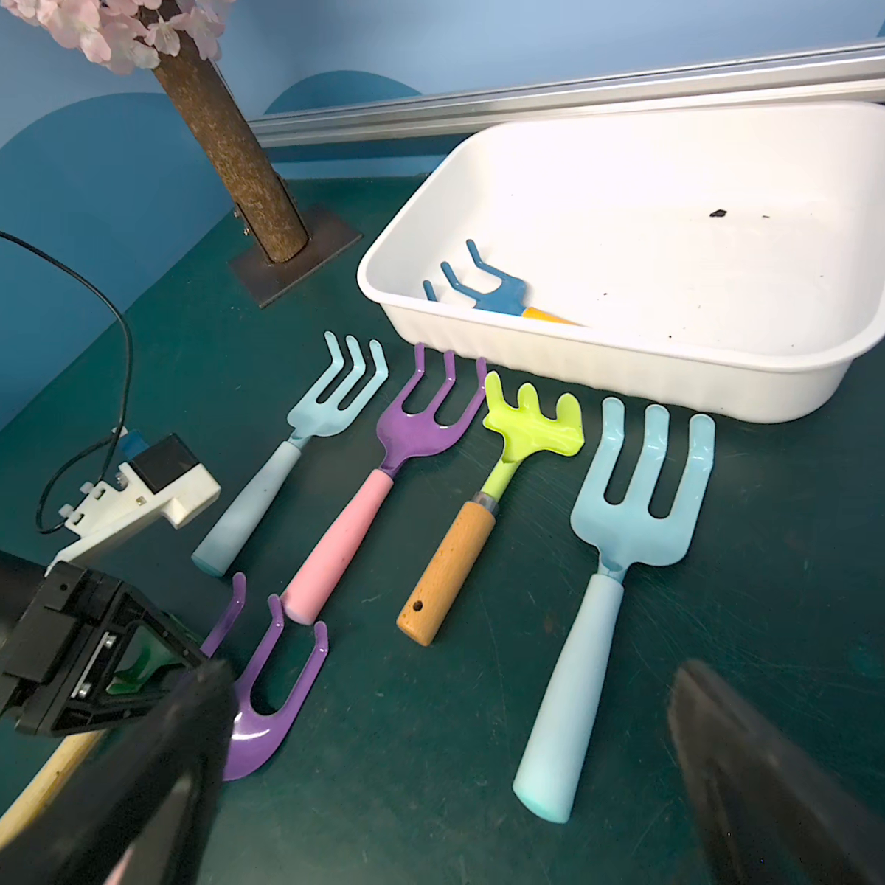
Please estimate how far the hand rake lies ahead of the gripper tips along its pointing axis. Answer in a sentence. To be level with the hand rake, the gripper must still advance 16.1 inches.
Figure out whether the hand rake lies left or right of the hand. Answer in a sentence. The hand rake lies to the gripper's right.
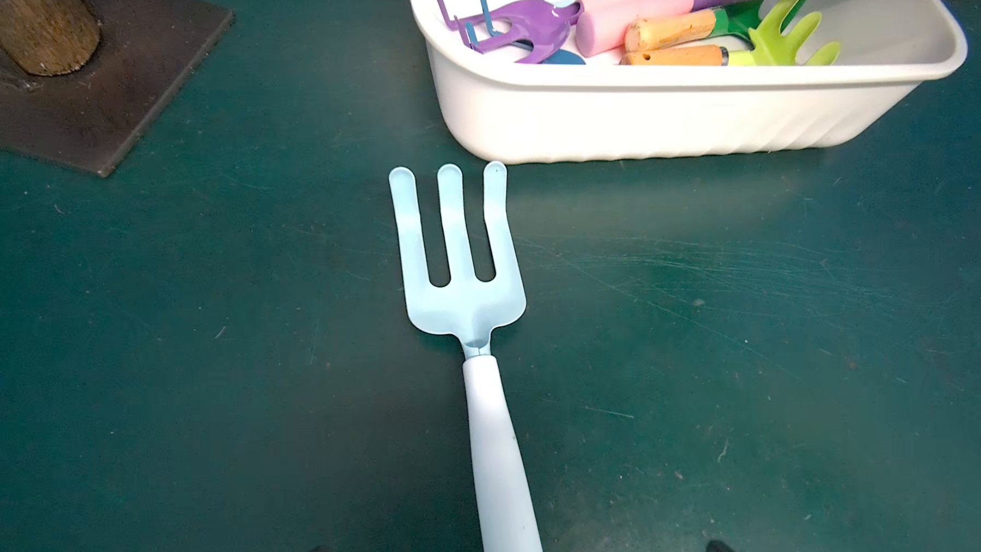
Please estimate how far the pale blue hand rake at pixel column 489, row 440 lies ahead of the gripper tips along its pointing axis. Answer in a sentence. To be level with the pale blue hand rake at pixel column 489, row 440, the gripper must still advance 2.4 inches.
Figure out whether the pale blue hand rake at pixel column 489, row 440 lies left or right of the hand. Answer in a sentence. The pale blue hand rake at pixel column 489, row 440 lies to the gripper's left.
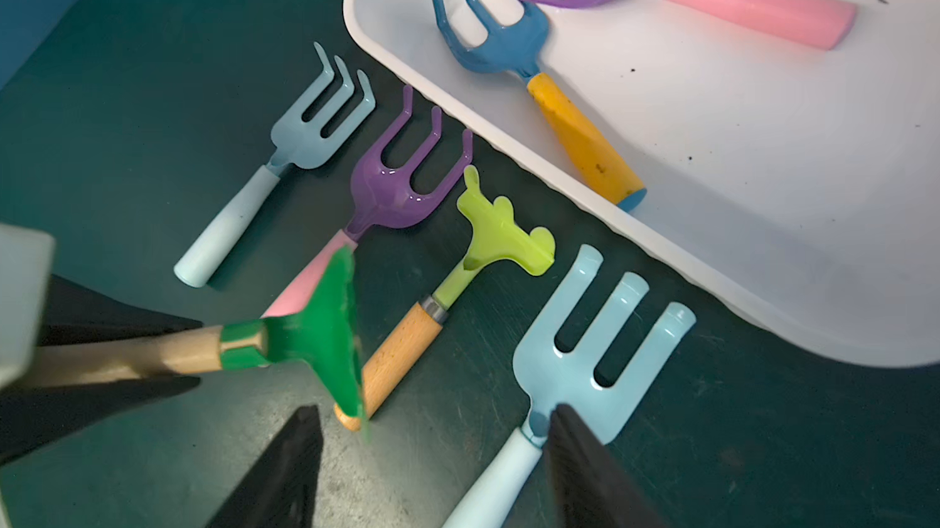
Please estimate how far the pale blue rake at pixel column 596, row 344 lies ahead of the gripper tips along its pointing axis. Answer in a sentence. To be level with the pale blue rake at pixel column 596, row 344, the gripper must still advance 5.0 inches.
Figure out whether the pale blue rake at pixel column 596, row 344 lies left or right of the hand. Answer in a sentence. The pale blue rake at pixel column 596, row 344 lies to the gripper's right.
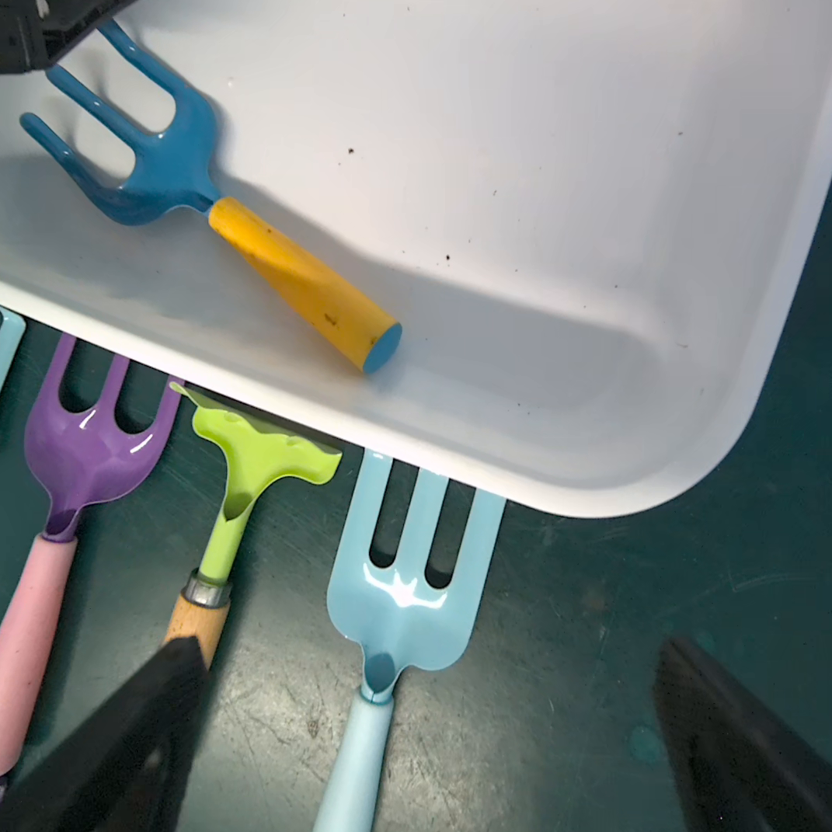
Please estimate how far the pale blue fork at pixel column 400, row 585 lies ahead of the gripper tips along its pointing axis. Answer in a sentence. To be level with the pale blue fork at pixel column 400, row 585, the gripper must still advance 4.2 inches.
